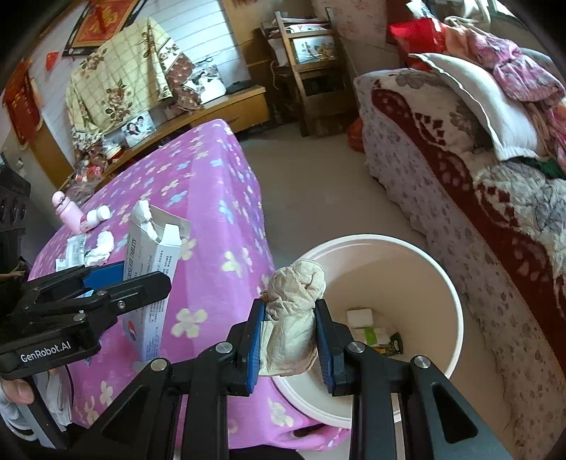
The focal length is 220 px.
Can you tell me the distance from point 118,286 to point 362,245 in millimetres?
305

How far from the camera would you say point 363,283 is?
39.2cm

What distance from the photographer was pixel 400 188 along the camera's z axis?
0.678 metres

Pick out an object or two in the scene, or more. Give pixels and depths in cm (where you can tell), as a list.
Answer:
- crumpled beige tissue (294, 310): 10.2 cm
- bin (449, 282): 22.8 cm
- pink bottle (66, 211)

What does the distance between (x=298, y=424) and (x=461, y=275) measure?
1.933 ft

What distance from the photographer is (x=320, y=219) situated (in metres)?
0.865

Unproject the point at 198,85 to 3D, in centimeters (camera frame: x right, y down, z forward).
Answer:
(-63.7, -121.0, 115.8)

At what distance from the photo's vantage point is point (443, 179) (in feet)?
1.272

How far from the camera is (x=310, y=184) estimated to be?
1015 mm

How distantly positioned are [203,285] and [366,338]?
36.0cm

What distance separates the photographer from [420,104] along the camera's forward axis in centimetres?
38.1

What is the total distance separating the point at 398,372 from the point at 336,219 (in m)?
0.816

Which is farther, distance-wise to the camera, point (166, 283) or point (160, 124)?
point (160, 124)

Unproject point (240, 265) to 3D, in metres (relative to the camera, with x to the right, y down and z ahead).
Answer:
(-0.053, 0.018, 0.257)

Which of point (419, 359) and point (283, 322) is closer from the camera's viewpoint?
point (419, 359)

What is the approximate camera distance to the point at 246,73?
1.240 metres

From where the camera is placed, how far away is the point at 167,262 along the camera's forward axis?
0.127m

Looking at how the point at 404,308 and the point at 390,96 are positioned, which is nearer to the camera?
the point at 404,308
